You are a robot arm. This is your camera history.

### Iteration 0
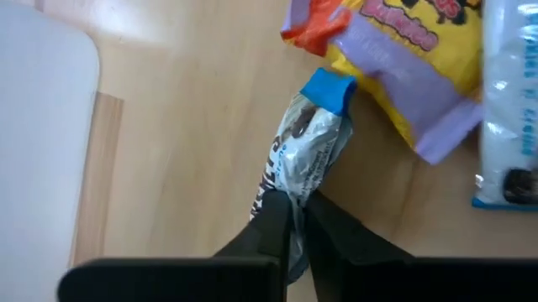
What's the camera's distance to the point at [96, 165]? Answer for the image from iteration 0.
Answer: 15.3 centimetres

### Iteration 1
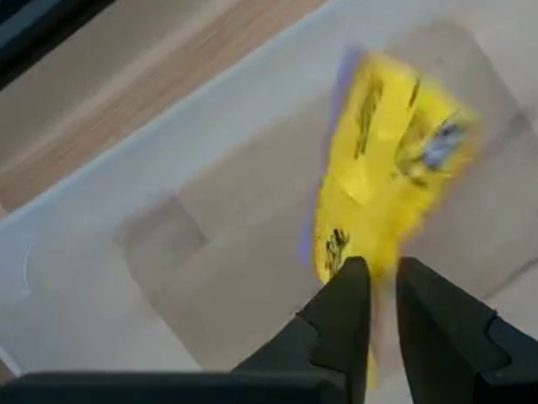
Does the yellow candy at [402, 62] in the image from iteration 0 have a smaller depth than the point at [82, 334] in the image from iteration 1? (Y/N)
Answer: Y
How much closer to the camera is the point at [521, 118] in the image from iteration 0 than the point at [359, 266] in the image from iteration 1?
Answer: 2.5 centimetres
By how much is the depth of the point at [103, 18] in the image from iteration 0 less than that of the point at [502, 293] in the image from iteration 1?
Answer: 3.8 centimetres
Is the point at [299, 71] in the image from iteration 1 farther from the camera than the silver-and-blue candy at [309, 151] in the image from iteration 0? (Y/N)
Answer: Y
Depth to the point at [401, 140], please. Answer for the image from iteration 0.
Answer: 10.1 centimetres
